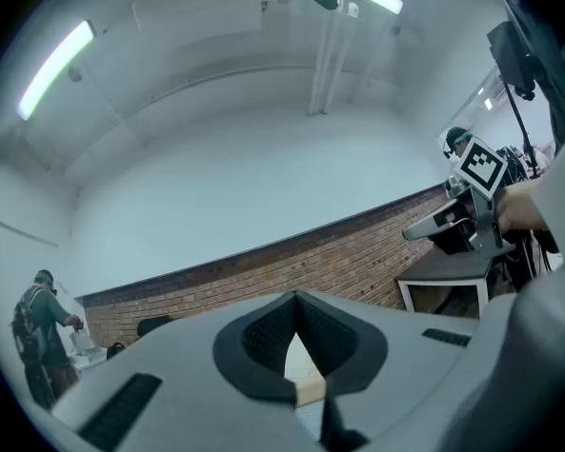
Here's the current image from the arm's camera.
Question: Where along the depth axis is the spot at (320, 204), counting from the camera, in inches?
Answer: 44.8 inches

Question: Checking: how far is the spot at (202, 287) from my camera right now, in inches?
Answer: 41.2 inches

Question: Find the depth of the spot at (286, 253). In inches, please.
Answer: 45.5 inches

